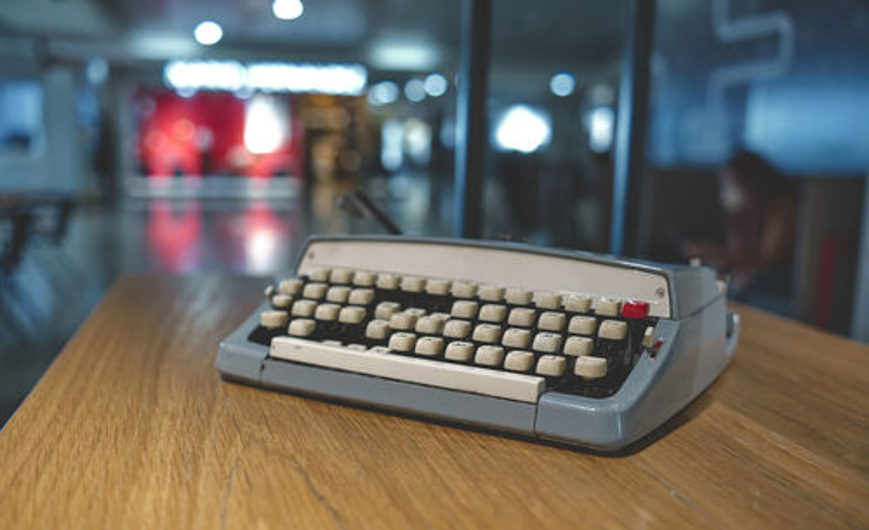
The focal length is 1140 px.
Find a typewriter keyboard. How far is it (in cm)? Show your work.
Location: (454, 332)
Endpoints: (259, 315), (652, 350)
Size in pixels = sqrt((652 - 259)**2 + (350 - 315)**2) = 395 px
True size ~ 27.0 cm
Distance from the camera = focal length * true size / size in pixels = 1140 * 27.0 / 395 = 77.9 cm
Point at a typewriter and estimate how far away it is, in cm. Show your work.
Location: (487, 336)
Endpoints: (242, 325), (732, 346)
Size in pixels = sqrt((732 - 242)**2 + (346 - 325)**2) = 490 px
True size ~ 33.6 cm
Distance from the camera = focal length * true size / size in pixels = 1140 * 33.6 / 490 = 78.2 cm
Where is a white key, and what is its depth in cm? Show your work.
Location: (412, 369)
Endpoints: (273, 348), (541, 390)
Size in pixels = sqrt((541 - 273)**2 + (390 - 348)**2) = 271 px
True size ~ 17.9 cm
Distance from the camera = focal length * true size / size in pixels = 1140 * 17.9 / 271 = 75.3 cm
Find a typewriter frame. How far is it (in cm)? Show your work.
Location: (555, 409)
Endpoints: (221, 367), (727, 362)
Size in pixels = sqrt((727 - 221)**2 + (367 - 362)**2) = 506 px
True size ~ 33.5 cm
Distance from the camera = focal length * true size / size in pixels = 1140 * 33.5 / 506 = 75.5 cm
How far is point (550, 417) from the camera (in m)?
0.70
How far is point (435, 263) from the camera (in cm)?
85.4
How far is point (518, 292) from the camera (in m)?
0.80
